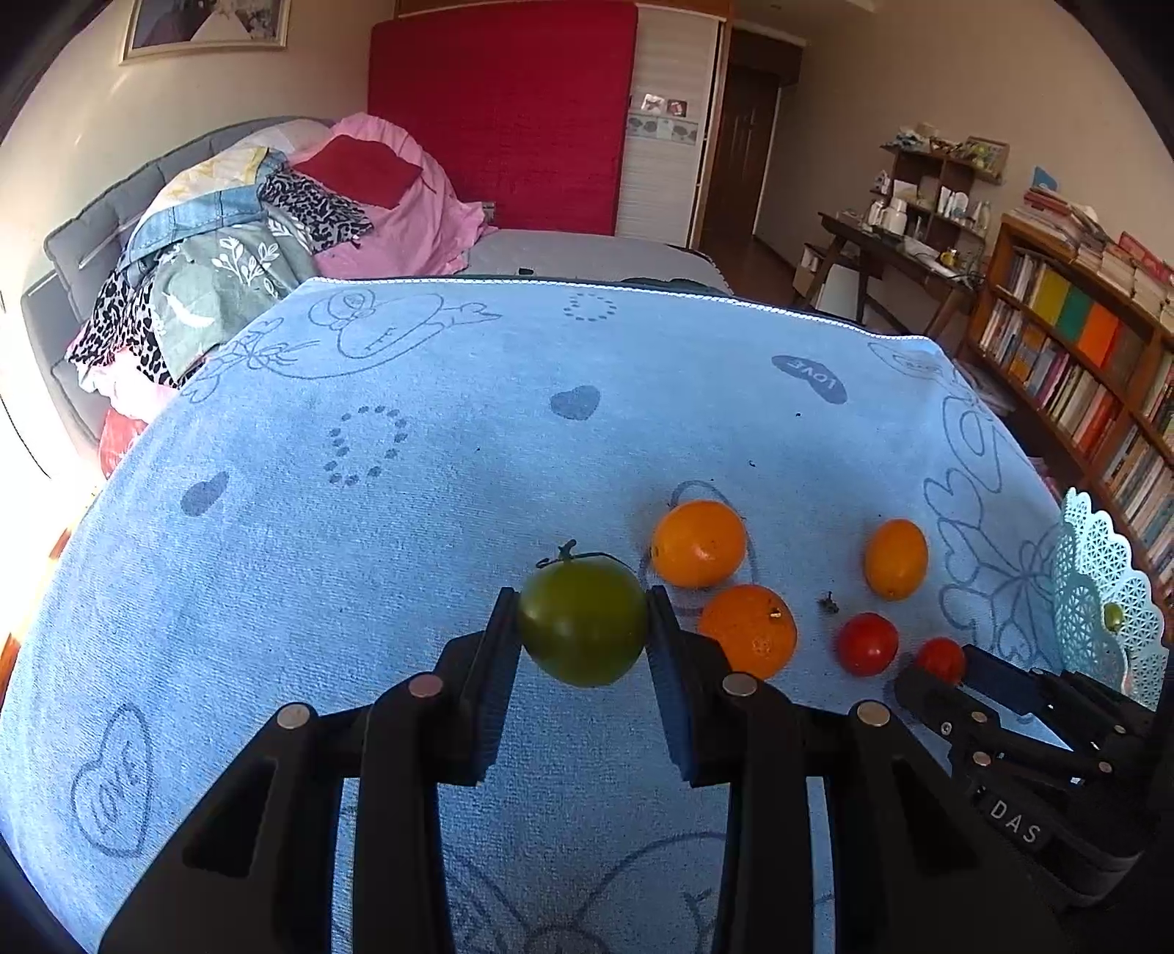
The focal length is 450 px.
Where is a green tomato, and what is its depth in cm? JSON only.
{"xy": [584, 628], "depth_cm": 10.1}
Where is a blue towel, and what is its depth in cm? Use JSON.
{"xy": [412, 456], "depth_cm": 22.9}
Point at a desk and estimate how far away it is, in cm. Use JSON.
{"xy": [888, 250], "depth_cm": 141.5}
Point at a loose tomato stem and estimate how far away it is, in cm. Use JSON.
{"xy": [830, 604], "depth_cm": 18.6}
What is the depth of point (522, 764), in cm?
13.2
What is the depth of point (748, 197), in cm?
424.6
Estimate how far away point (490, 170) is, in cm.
232.2
